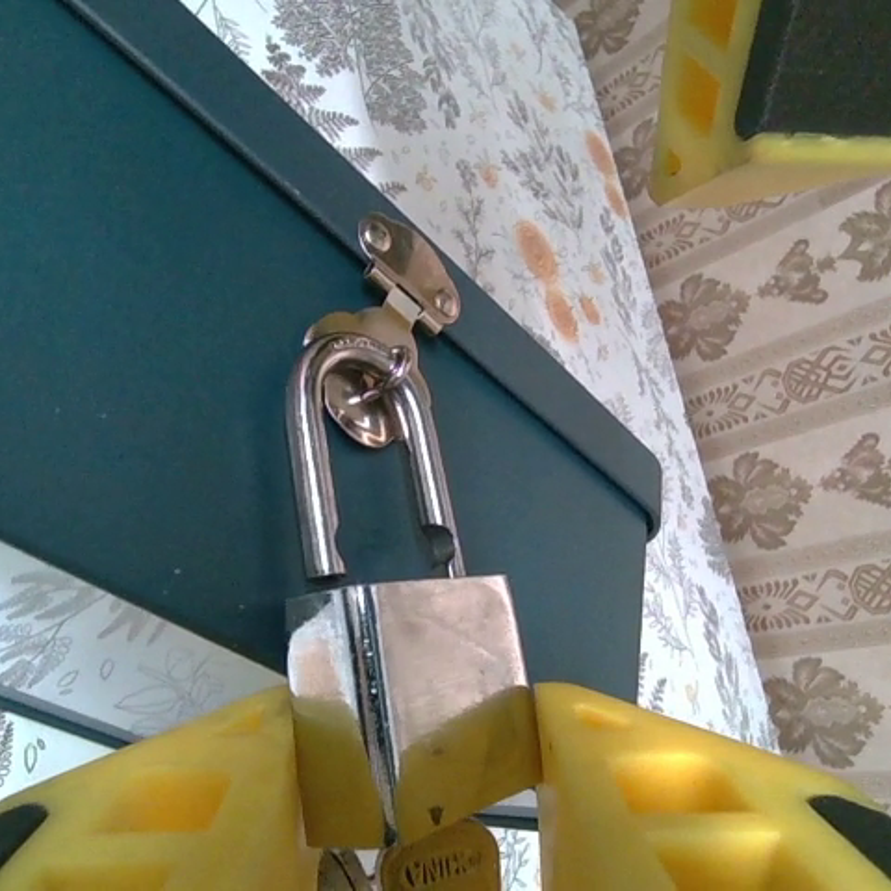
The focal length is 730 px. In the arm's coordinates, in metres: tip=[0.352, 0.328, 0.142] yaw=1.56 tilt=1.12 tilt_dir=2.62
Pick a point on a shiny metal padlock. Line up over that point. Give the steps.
Shiny metal padlock: at (409, 650)
Where the gripper would land: (423, 721)
Offset right in the picture ≈ -0.011 m
Offset up in the picture ≈ 0.006 m
Picture right, in the arm's axes = (cos(yaw), sin(yaw)) = (cos(1.56), sin(1.56)) = (0.011, 1.000)
Picture up, in the arm's axes = (-sin(yaw), cos(yaw)) = (-1.000, 0.011)
Move = offset right × picture right + offset up × picture up = -0.011 × (0.011, 1.000) + 0.006 × (-1.000, 0.011) = (-0.006, -0.011) m
New position = tip + move = (0.352, 0.328) + (-0.006, -0.011) = (0.346, 0.317) m
Length of the move = √((-0.006)² + (-0.011)²) = 0.013 m
Lined up to begin with (within 0.02 m)? 0.013 < 0.02, so yes
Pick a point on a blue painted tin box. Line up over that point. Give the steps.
Blue painted tin box: at (56, 297)
Where the gripper would land: (423, 721)
Offset right in the picture ≈ -0.052 m
Offset up in the picture ≈ 0.042 m
Picture right, in the arm's axes = (cos(yaw), sin(yaw)) = (cos(1.56), sin(1.56)) = (0.011, 1.000)
Picture up, in the arm's axes = (-sin(yaw), cos(yaw)) = (-1.000, 0.011)
Move = offset right × picture right + offset up × picture up = -0.052 × (0.011, 1.000) + 0.042 × (-1.000, 0.011) = (-0.043, -0.052) m
New position = tip + move = (0.352, 0.328) + (-0.043, -0.052) = (0.309, 0.276) m
Length of the move = √((-0.043)² + (-0.052)²) = 0.067 m
Lined up to begin with (within 0.02 m)? 0.067 ≥ 0.02, so no
